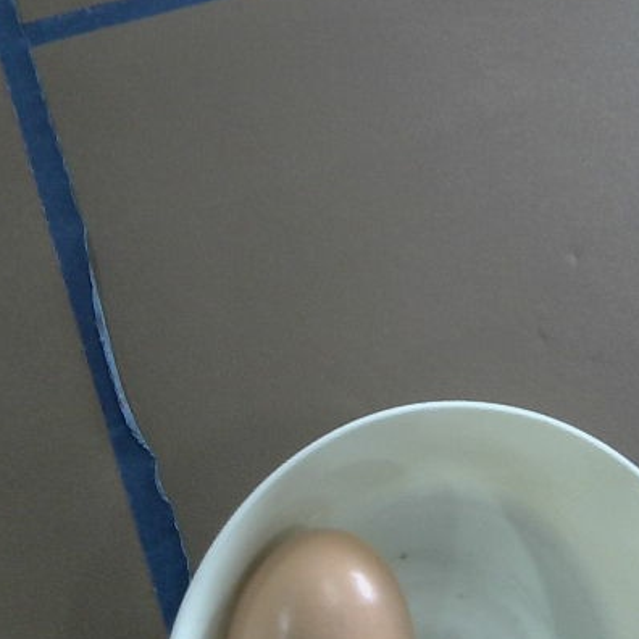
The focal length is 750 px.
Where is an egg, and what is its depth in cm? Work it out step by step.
Position in the image: (315, 623)
Edges: (234, 608), (405, 608)
Apparent span = 405 - 234 = 171 px
Physical span: about 3.8 cm
Distance from the camera = focal length * physical span / apparent span = 750 * 3.8 / 171 = 16.7 cm
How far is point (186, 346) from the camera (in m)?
0.21
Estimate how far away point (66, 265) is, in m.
0.22
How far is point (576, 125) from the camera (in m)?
0.26
